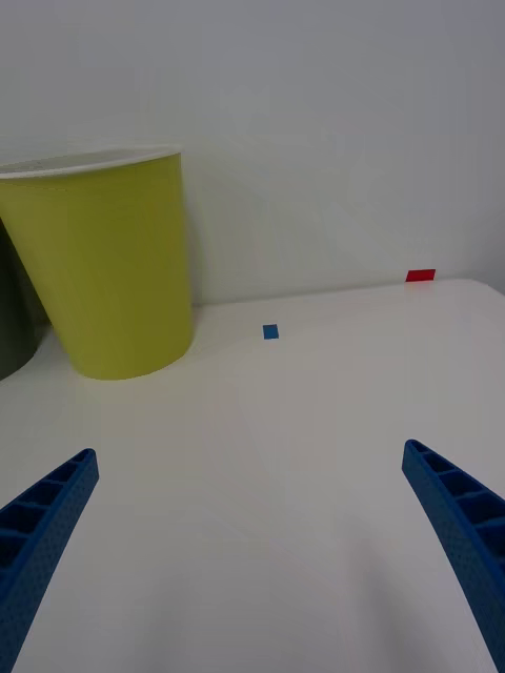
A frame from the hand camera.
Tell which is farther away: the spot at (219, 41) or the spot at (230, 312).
The spot at (230, 312)

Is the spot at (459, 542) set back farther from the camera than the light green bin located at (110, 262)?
No

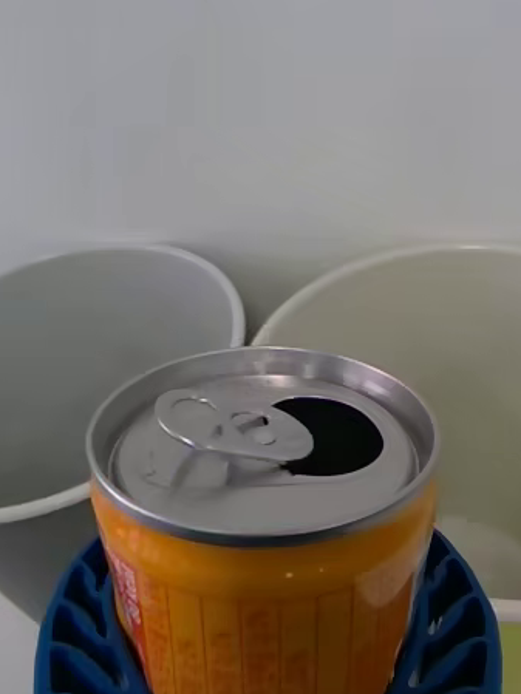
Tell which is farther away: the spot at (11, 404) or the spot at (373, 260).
The spot at (11, 404)

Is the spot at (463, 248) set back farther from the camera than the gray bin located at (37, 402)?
No

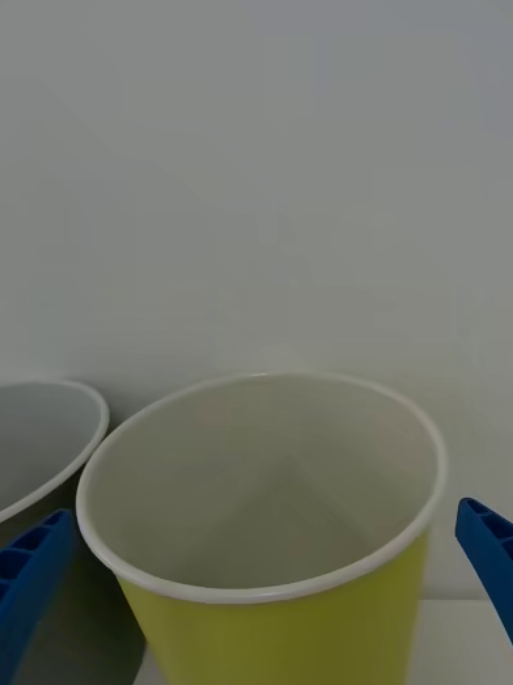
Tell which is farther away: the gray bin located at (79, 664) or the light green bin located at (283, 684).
The gray bin

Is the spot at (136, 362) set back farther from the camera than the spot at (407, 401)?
Yes

